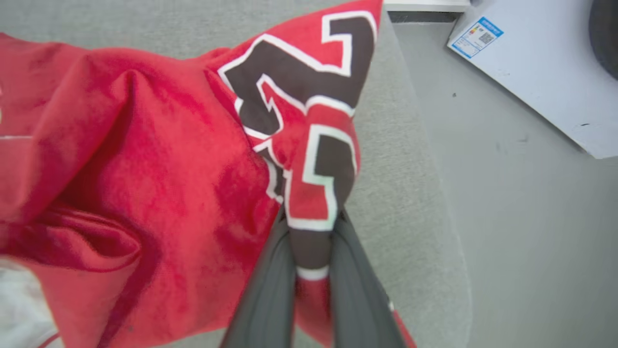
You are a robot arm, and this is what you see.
Operator: What depth does the camera see the floor seen at (507, 218) at (centimetres)? Answer null if you can't see it.
Robot: 58.9
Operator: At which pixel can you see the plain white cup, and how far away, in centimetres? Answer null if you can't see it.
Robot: null
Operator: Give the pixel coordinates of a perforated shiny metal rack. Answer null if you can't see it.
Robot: null
